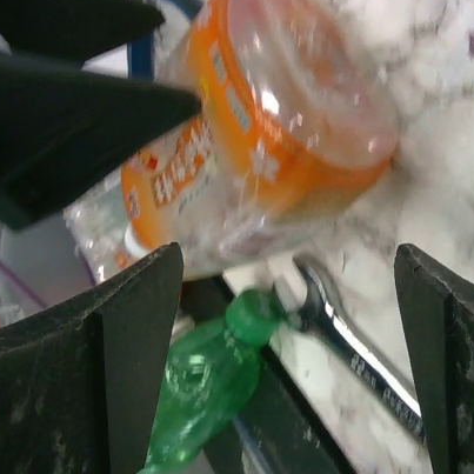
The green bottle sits 26.8 centimetres from the camera.
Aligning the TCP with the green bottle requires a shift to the left.
